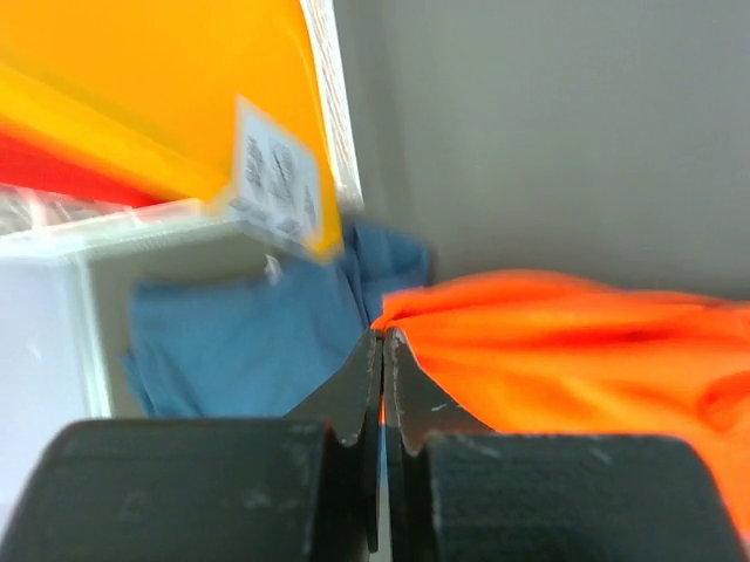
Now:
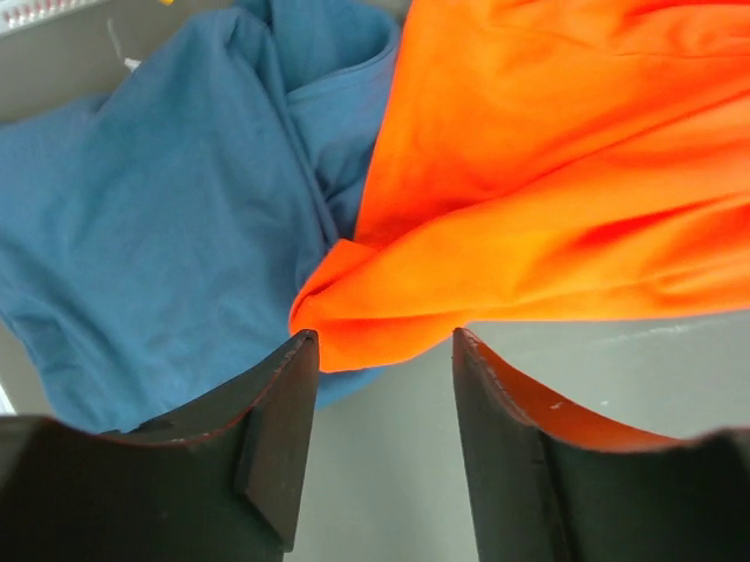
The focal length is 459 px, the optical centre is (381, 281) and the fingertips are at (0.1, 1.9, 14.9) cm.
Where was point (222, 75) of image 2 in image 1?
[330, 281]
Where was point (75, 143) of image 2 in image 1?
[235, 301]
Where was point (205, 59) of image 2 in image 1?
[322, 275]
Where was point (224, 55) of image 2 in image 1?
[334, 273]
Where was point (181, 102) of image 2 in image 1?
[300, 290]
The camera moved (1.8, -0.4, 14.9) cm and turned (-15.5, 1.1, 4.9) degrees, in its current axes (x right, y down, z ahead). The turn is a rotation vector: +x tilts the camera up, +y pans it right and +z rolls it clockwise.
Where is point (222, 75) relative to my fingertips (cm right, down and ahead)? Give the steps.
In image 1: (330, 281)
Lens distortion: small
Corrected for the turn = (330, 281) rotated by (15.5, -1.1, -4.9) degrees = (314, 159)
Disparity in x = 314 − 222 = 92 px
Pixels from centre = 314 − 381 = -67 px
Depth = (focal length × move right − pixels from centre × move ahead) ÷ disparity = (459 × 1.8 − (-67) × 14.9) ÷ 92 = (826.2 − (-998.3)) ÷ 92 = 1824.5 ÷ 92 = 19.8 cm
Right of the camera = (x − centre x) × depth ÷ focal length = (222 − 381) × 19.8 ÷ 459 = -6.9 cm
Down from the camera = (y − centre y) × depth ÷ focal length = (75 − 281) × 19.8 ÷ 459 = -8.9 cm
From the fingertips = (right, down, depth) − fingertips = (-6.9, -8.9, 19.8) − (0.1, 1.9, 14.9) = (-7.0, -10.8, 4.9) cm
Between the fingers? no
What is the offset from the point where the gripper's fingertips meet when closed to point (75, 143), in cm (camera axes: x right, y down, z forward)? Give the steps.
In image 1: (235, 301)
Lens distortion: small
Corrected for the turn = (235, 301) rotated by (15.5, -1.1, -4.9) degrees = (219, 188)
Disparity in x = 219 − 75 = 144 px
Pixels from centre = 219 − 381 = -162 px
Depth = (focal length × move right − pixels from centre × move ahead) ÷ disparity = (459 × 1.8 − (-162) × 14.9) ÷ 144 = (826.2 − (-2413.8)) ÷ 144 = 3240 ÷ 144 = 22.5 cm
Right of the camera ≈ -15.2 cm
Down from the camera ≈ -6.9 cm
From the fingertips = (right, down, depth) − fingertips = (-15.2, -6.9, 22.5) − (0.1, 1.9, 14.9) = (-15.3, -8.8, 7.6) cm
Between the fingers? no
